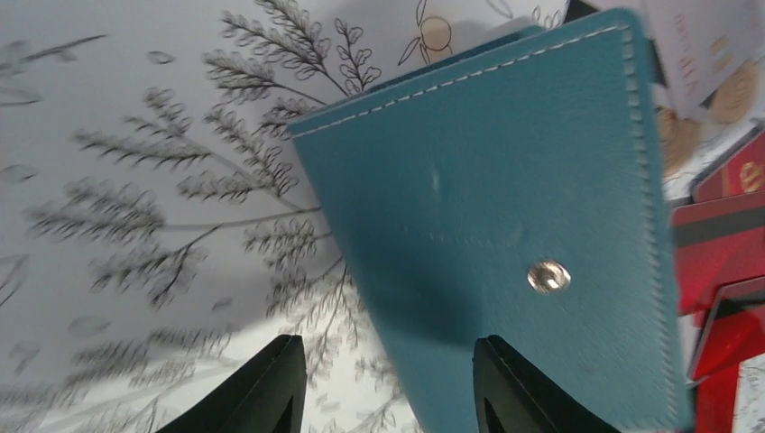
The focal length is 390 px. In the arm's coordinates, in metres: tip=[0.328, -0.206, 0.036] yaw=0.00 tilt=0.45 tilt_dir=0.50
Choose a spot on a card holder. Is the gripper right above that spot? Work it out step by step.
Card holder: pixel (482, 166)
Spot straight below the gripper: (367, 324)
Offset right in the picture ≈ 0.018 m
Offset up in the picture ≈ 0.046 m
Picture right, in the arm's axes = (cos(yaw), sin(yaw)) = (cos(0.00), sin(0.00)) = (1.000, 0.000)
Picture up, in the arm's axes = (-sin(yaw), cos(yaw)) = (0.000, 1.000)
Move = offset right × picture right + offset up × picture up = 0.018 × (1.000, 0.000) + 0.046 × (0.000, 1.000) = (0.018, 0.046) m
Target = tip + move = (0.328, -0.206) + (0.018, 0.046) = (0.346, -0.160) m
Distance to move = √(0.018² + 0.046²) = 0.049 m
Lined up (within 0.02 m)? 0.049 ≥ 0.02, so no
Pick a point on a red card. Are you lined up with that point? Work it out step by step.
Red card: pixel (718, 225)
Spot straight below the gripper: (367, 324)
Offset right in the picture ≈ 0.168 m
Offset up in the picture ≈ 0.008 m
Picture right, in the arm's axes = (cos(yaw), sin(yaw)) = (cos(0.00), sin(0.00)) = (1.000, 0.000)
Picture up, in the arm's axes = (-sin(yaw), cos(yaw)) = (0.000, 1.000)
Move = offset right × picture right + offset up × picture up = 0.168 × (1.000, 0.000) + 0.008 × (0.000, 1.000) = (0.168, 0.008) m
Target = tip + move = (0.328, -0.206) + (0.168, 0.008) = (0.496, -0.198) m
Distance to move = √(0.168² + 0.008²) = 0.168 m
Lined up (within 0.02 m)? 0.168 ≥ 0.02, so no
